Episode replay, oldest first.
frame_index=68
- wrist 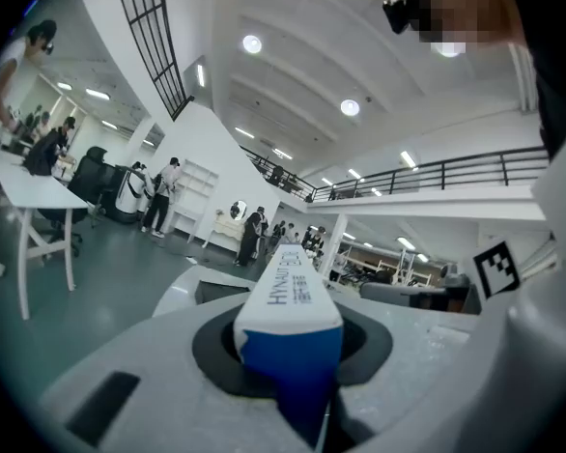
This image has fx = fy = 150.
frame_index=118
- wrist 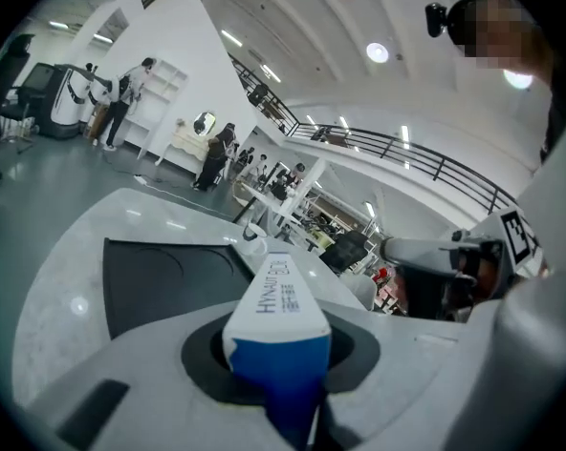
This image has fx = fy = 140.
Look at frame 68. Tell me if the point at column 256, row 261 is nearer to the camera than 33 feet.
Yes

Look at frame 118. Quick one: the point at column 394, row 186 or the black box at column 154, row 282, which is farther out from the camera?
point at column 394, row 186

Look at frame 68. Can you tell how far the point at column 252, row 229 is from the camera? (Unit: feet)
11.0

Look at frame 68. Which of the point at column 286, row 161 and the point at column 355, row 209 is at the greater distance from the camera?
point at column 286, row 161

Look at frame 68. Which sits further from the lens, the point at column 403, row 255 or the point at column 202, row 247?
point at column 202, row 247

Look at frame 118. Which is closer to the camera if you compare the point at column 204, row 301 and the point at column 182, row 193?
point at column 204, row 301

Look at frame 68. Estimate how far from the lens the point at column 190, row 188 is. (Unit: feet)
11.0

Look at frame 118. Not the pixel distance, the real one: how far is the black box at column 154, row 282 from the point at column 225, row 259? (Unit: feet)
0.5

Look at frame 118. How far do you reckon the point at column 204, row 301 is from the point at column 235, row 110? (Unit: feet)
12.8

